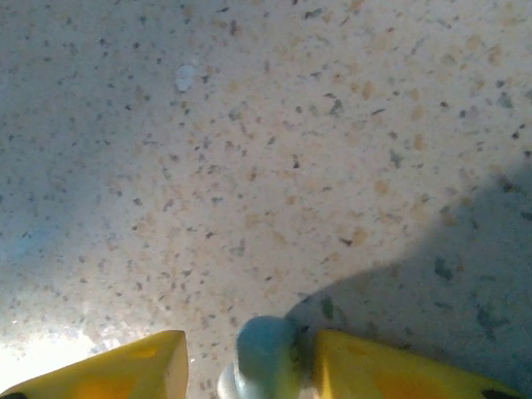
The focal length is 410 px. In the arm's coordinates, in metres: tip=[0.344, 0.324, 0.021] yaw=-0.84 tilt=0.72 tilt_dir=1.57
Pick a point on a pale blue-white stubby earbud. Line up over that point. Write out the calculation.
Pale blue-white stubby earbud: at (264, 368)
Where the gripper would land: (250, 351)
Gap right in the picture ≈ 0.005 m
Gap up in the picture ≈ -0.002 m
Picture right, in the arm's axes = (cos(yaw), sin(yaw)) = (cos(-0.84), sin(-0.84)) = (0.667, -0.745)
Picture up, in the arm's axes = (-sin(yaw), cos(yaw)) = (0.745, 0.667)
Move = gap right * picture right + gap up * picture up = 0.005 * (0.667, -0.745) + (-0.002) * (0.745, 0.667) = (0.002, -0.005) m
Goal = tip + move = (0.344, 0.324) + (0.002, -0.005) = (0.346, 0.319) m
Distance to move = sqrt(0.002^2 + (-0.005)^2) = 0.005 m
Already lined up (within 0.02 m)? 0.005 < 0.02, so yes
